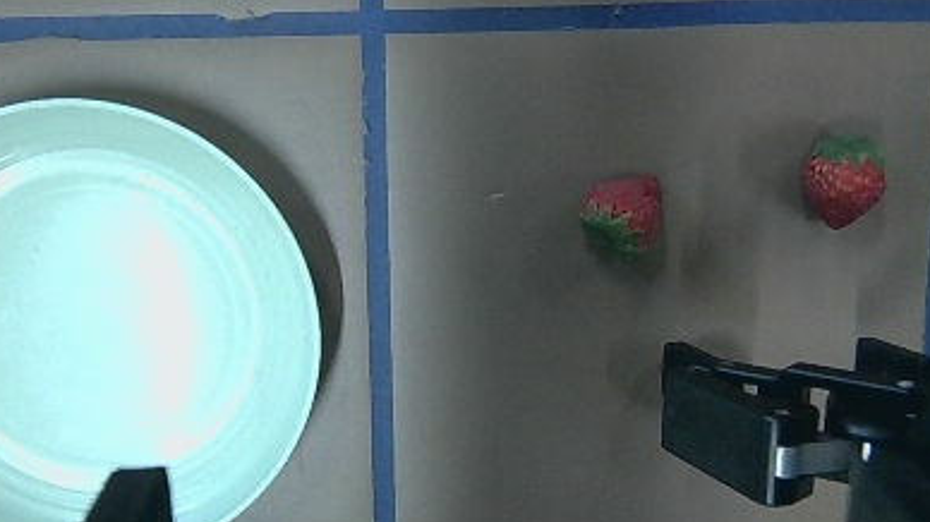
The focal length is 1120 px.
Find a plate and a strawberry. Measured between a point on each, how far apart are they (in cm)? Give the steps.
Plate: pixel (80, 300), depth ≈ 47.5 cm
Strawberry: pixel (842, 171), depth ≈ 43.8 cm
Gap across the image ≈ 31.4 cm
Depth gap = 47.5 - 43.8 = 3.7 cm
Distance = √(gap across the image² + depth gap²) = √(31.4² + 3.7²) = 31.6 cm
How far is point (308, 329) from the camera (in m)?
0.465
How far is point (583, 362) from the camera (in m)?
0.484
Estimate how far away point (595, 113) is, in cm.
46.2
